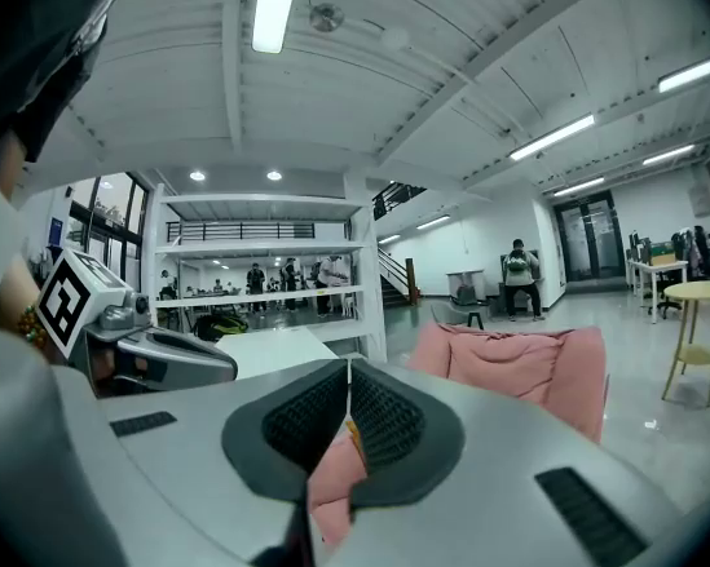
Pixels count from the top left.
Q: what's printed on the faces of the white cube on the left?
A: black square fiducial-style markers
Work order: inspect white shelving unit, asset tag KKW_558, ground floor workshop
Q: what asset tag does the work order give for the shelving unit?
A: The shelving unit's asset tag is KKW_558.
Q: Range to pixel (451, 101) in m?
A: 1.4 m.
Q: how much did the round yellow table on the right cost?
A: Can't tell the table's price from a photo.
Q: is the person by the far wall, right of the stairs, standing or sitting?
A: standing
